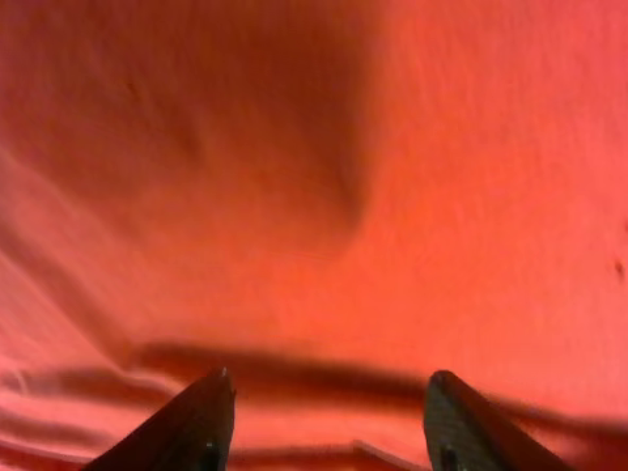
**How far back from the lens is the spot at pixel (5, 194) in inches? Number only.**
8.4

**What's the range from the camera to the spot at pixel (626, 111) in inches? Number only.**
3.7

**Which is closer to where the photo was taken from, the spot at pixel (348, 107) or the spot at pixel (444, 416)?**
spot at pixel (444, 416)

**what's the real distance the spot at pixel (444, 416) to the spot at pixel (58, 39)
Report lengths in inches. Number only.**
6.9

